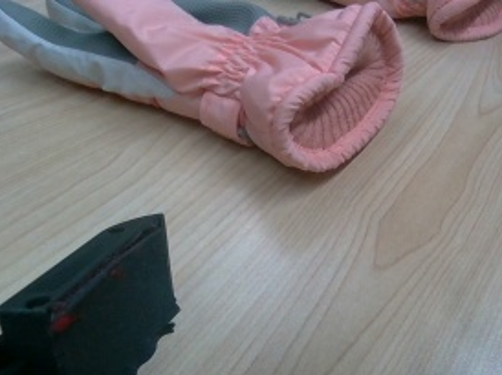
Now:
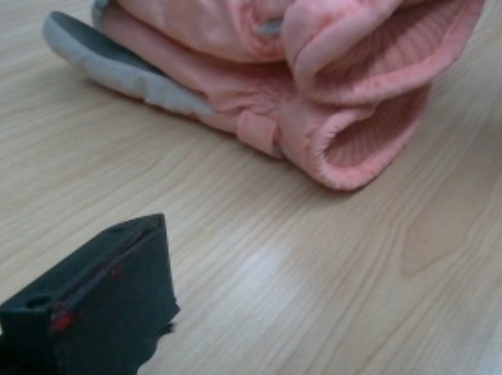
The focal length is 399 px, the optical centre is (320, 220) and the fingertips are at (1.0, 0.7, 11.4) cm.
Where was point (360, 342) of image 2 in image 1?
[328, 342]
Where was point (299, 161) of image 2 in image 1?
[264, 142]
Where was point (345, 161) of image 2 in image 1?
[314, 142]
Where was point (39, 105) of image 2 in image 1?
out of view
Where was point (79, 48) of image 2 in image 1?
[28, 36]
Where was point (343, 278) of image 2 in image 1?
[312, 274]
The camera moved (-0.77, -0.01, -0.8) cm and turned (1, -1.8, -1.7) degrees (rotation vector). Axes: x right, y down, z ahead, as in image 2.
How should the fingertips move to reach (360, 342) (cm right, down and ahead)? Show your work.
In image 1: (328, 342)
Lens distortion: small
Corrected for the turn = (328, 342) rotated by (-1, 1.8, 1.7) degrees = (337, 350)
Disparity in x = 337 − 360 = -23 px
Pixels from centre = 337 − 320 = 17 px
Depth = (focal length × move right − pixels from centre × move ahead) / disparity = (399 × (-0.77) − 17 × (-0.8)) / (-23) = (-307.23 − (-13.6)) / (-23) = -293.63 / (-23) = 12.8 cm
Right of the camera = (x − centre x) × depth / focal length = (360 − 320) × 12.8 / 399 = 1.3 cm
Down from the camera = (y − centre y) × depth / focal length = (342 − 220) × 12.8 / 399 = 3.9 cm
From the fingertips = (right, down, depth) − fingertips = (1.3, 3.9, 12.8) − (1.0, 0.7, 11.4) = (0.3, 3.2, 1.4) cm
Is that point where the fingertips would close? no
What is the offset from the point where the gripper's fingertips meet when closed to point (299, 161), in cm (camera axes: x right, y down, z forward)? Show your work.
In image 1: (264, 142)
Lens distortion: small
Corrected for the turn = (264, 142) rotated by (-1, 1.8, 1.7) degrees = (279, 148)
Disparity in x = 279 − 299 = -20 px
Pixels from centre = 279 − 320 = -41 px
Depth = (focal length × move right − pixels from centre × move ahead) / disparity = (399 × (-0.77) − (-41) × (-0.8)) / (-20) = (-307.23 − 32.8) / (-20) = -340.03 / (-20) = 17.0 cm
Right of the camera = (x − centre x) × depth / focal length = (299 − 320) × 17.0 / 399 = -0.9 cm
Down from the camera = (y − centre y) × depth / focal length = (161 − 220) × 17.0 / 399 = -2.5 cm
From the fingertips = (right, down, depth) − fingertips = (-0.9, -2.5, 17.0) − (1.0, 0.7, 11.4) = (-1.9, -3.2, 5.6) cm
Is that point where the fingertips would close? no
